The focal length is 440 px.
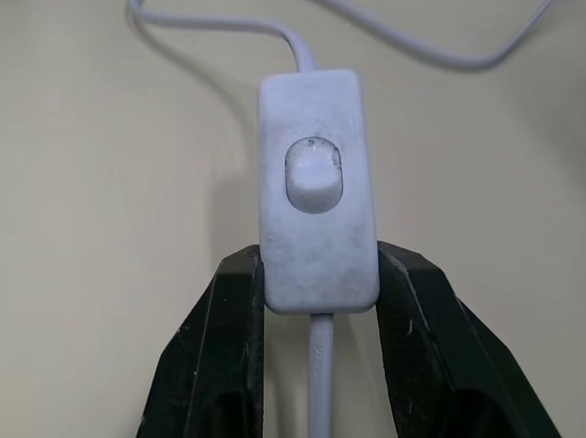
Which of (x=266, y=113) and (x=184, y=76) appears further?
(x=184, y=76)

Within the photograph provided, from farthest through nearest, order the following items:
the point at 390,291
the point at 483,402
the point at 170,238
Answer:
the point at 170,238, the point at 390,291, the point at 483,402

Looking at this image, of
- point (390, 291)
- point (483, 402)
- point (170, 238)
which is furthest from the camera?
point (170, 238)

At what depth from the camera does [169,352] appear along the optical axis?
0.219ft

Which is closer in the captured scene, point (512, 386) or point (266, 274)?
point (512, 386)

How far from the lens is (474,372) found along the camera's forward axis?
6.3cm

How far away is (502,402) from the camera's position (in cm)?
6.0

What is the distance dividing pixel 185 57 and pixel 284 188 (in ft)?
0.341

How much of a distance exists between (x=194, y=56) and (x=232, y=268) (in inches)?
4.55

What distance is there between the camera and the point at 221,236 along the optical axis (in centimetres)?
13.4

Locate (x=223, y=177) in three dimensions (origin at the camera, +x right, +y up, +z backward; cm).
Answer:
(-2.3, 1.4, -14.5)

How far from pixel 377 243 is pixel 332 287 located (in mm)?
16

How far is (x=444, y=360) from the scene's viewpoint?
64mm

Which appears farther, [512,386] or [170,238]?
[170,238]

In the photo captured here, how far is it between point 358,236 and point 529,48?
17.4 centimetres

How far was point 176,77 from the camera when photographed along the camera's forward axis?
16.2 cm

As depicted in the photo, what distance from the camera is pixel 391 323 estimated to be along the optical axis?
0.080 m

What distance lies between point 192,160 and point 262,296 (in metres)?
0.078

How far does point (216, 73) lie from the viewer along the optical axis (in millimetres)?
166

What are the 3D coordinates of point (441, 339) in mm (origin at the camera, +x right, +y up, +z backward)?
(22, -18, -66)

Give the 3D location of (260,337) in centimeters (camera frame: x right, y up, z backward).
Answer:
(-0.6, -2.0, -7.2)

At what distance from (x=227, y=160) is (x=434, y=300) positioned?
95mm

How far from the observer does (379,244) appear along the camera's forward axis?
9.4cm
